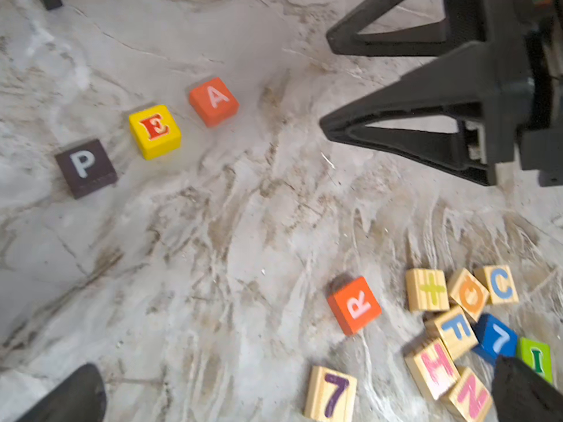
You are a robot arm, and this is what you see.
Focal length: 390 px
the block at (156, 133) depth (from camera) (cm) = 28.9
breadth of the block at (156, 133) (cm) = 3.0
